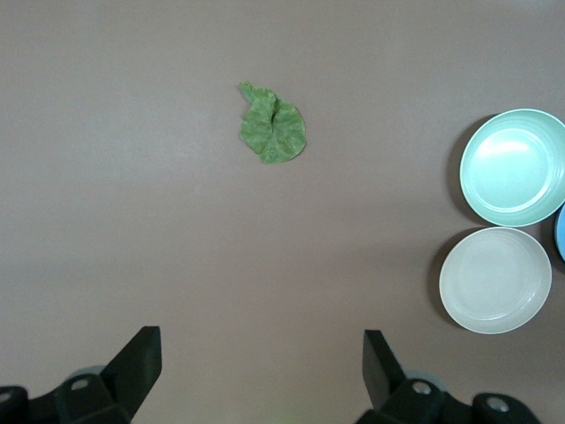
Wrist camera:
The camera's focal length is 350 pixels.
Looking at this photo, what's the depth of the spot at pixel <381, 25>? A rough figure will do.
Answer: By my estimate, the spot at pixel <381, 25> is 573 millimeters from the camera.
Compute the depth of the spot at pixel <53, 220> in camera coordinates. A rough figure will do.
Answer: The estimated depth of the spot at pixel <53, 220> from the camera is 626 millimeters.
Work out how far the spot at pixel <7, 273> is from the camera's viewpoint. A rough figure will do.
Answer: The camera's distance to the spot at pixel <7, 273> comes out to 641 millimeters.
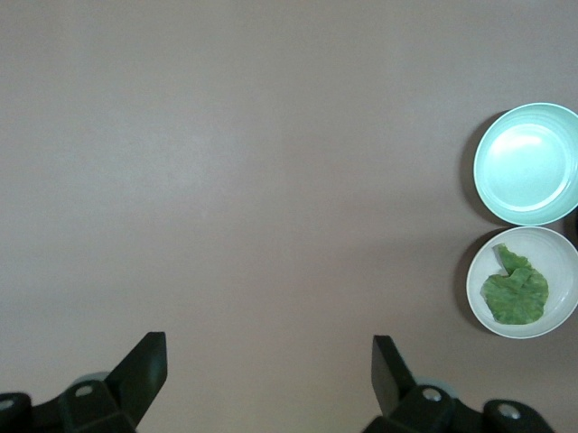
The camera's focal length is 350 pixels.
Looking at this photo, what's the depth of the spot at pixel <451, 80>? A rough figure will do.
Answer: By my estimate, the spot at pixel <451, 80> is 572 millimeters from the camera.
Compute the depth of the spot at pixel <57, 24> in camera coordinates. A rough figure will do.
Answer: The estimated depth of the spot at pixel <57, 24> from the camera is 567 millimeters.
Work out how far the spot at pixel <200, 323> is from the camera's viewpoint. A rough figure will do.
Answer: The camera's distance to the spot at pixel <200, 323> comes out to 630 millimeters.
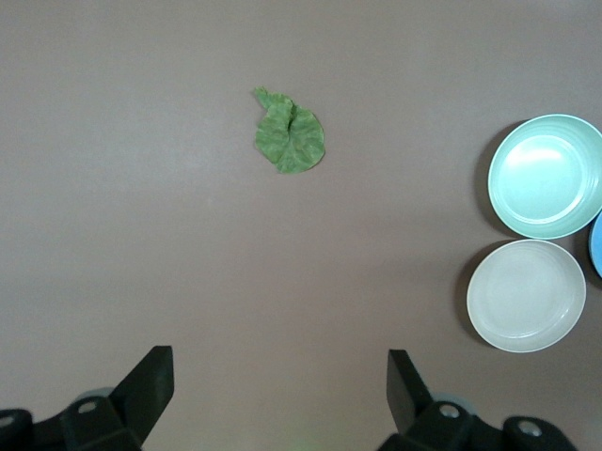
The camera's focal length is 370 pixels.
Looking at this photo, what's the depth of the spot at pixel <251, 152>? A rough figure will do.
Answer: By my estimate, the spot at pixel <251, 152> is 601 millimeters from the camera.
Compute the depth of the spot at pixel <342, 390> in camera coordinates. A rough figure will do.
Answer: The estimated depth of the spot at pixel <342, 390> from the camera is 660 millimeters.
Work out how far the spot at pixel <247, 202> is from the camera's viewpoint. A rough figure will do.
Answer: The camera's distance to the spot at pixel <247, 202> comes out to 613 millimeters.
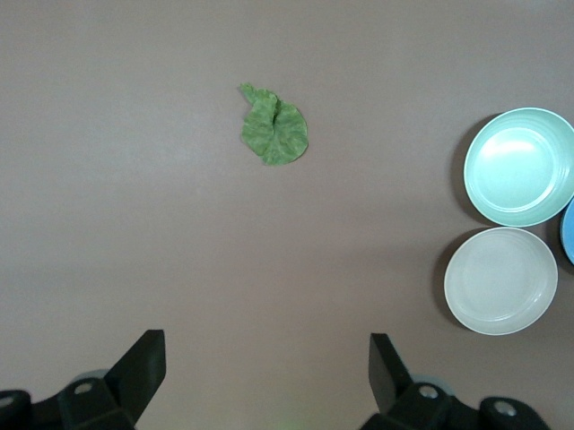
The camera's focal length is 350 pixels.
Looking at this photo, what's the depth of the spot at pixel <395, 29>? A rough figure will do.
Answer: By my estimate, the spot at pixel <395, 29> is 571 millimeters from the camera.
Compute the depth of the spot at pixel <546, 147> in camera coordinates. A rough figure will do.
Answer: The estimated depth of the spot at pixel <546, 147> from the camera is 586 millimeters.
Work out how far the spot at pixel <224, 133> is from the camera's viewpoint. A rough figure will do.
Answer: The camera's distance to the spot at pixel <224, 133> comes out to 598 millimeters.
